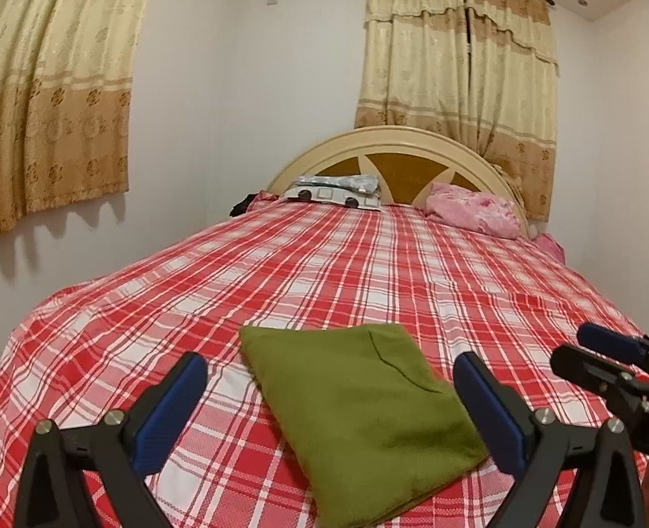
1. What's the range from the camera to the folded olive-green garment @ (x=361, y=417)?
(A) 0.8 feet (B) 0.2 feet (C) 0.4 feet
A
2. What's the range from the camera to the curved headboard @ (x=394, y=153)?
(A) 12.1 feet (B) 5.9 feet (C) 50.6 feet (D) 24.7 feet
B
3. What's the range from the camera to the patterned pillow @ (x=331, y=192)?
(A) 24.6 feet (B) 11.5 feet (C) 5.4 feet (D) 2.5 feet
C
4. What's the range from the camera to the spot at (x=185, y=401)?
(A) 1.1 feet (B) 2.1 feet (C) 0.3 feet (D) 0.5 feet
C
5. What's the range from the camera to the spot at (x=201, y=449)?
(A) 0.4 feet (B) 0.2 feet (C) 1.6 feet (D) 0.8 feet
D
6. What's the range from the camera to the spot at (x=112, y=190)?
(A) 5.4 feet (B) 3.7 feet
B
